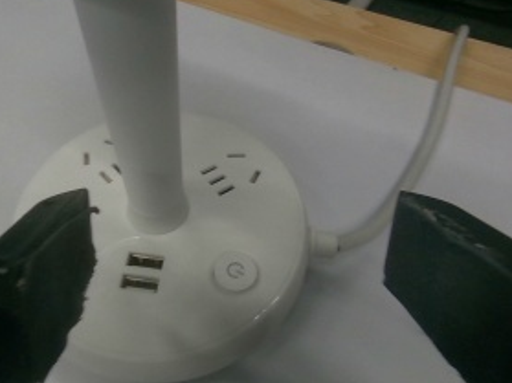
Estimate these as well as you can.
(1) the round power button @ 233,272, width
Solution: 0.015m
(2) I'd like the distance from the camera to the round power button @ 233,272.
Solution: 0.140m
